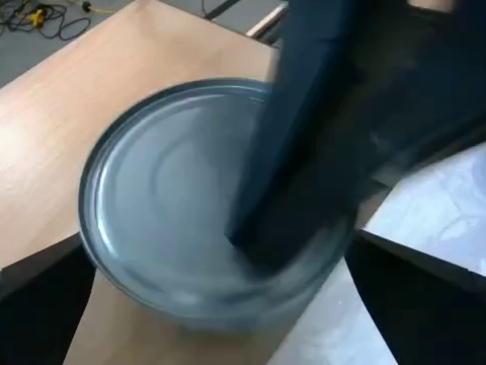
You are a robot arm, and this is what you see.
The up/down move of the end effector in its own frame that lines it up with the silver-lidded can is 3.5 cm up.
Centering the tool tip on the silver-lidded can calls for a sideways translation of 1.3 cm left.
